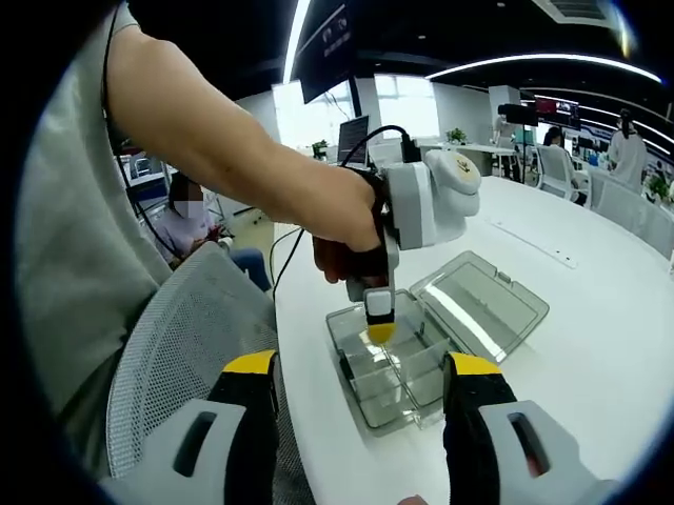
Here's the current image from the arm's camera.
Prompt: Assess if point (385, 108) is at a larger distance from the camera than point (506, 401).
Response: yes

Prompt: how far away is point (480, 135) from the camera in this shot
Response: 4.25 m

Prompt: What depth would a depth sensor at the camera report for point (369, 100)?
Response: 3.61 m

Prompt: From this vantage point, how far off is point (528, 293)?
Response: 0.21 m

